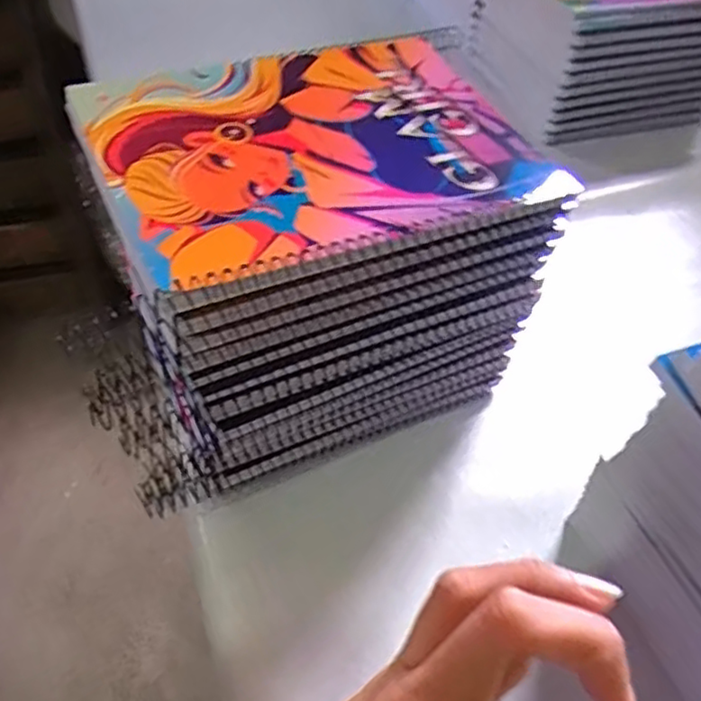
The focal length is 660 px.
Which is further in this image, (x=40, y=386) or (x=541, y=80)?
(x=40, y=386)

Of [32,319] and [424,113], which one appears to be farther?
[32,319]

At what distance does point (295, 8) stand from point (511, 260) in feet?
2.796

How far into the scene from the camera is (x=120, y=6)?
774 millimetres

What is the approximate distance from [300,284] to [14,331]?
1.285 metres

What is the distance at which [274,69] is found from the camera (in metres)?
0.338

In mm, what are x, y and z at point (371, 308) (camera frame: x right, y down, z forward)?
(10, -19, 297)

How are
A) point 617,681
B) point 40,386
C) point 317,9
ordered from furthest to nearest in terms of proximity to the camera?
point 40,386 > point 317,9 > point 617,681

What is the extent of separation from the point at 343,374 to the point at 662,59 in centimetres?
47.6

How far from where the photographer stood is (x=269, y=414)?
32.4 cm

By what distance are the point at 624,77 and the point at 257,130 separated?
1.435ft

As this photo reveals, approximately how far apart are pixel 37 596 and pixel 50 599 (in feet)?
0.074

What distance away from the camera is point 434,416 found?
41.7 cm

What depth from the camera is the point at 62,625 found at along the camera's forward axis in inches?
40.33

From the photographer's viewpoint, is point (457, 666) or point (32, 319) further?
point (32, 319)

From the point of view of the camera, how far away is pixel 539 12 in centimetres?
57.1

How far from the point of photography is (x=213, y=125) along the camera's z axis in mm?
305

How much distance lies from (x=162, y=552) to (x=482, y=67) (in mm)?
879

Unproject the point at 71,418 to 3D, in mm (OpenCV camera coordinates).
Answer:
(-536, 131, 1259)

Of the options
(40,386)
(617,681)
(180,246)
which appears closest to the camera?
(617,681)

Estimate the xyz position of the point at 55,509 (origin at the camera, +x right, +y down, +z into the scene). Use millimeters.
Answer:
(-515, 278, 1144)

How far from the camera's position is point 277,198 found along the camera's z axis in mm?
276

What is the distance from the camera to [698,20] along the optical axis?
0.570 metres
